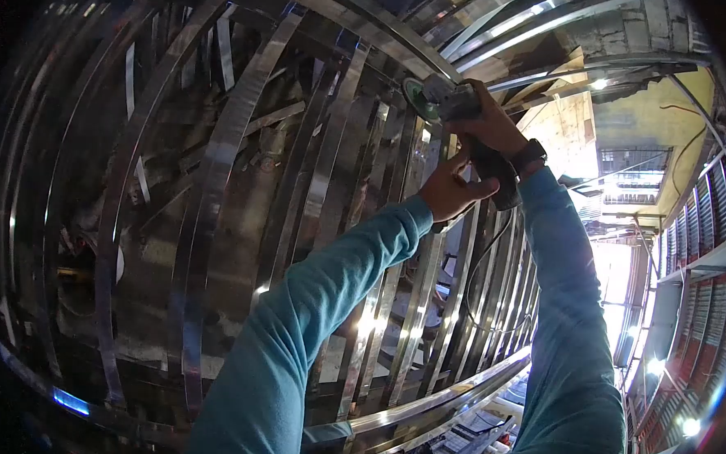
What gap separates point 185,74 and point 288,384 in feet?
3.996

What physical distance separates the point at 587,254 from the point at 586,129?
253.5 cm

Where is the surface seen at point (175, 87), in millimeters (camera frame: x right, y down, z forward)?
(-825, -610, 744)

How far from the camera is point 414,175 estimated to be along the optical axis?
49.7cm

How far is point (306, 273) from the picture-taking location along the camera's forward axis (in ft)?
0.841

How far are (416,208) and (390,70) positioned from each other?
0.340m

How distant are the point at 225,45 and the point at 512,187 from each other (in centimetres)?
110.3

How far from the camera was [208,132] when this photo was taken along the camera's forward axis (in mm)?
905

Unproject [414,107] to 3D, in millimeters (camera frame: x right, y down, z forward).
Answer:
(83, -192, 368)

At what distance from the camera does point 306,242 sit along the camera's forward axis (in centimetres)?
31.6

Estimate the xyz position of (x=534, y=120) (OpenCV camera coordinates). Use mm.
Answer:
(1363, -854, 1535)

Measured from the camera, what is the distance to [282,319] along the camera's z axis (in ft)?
0.728

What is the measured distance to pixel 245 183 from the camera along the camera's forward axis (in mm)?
1039

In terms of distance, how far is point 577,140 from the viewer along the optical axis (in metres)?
1.729

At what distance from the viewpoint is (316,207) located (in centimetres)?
32.8

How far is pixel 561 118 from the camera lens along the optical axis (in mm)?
1473
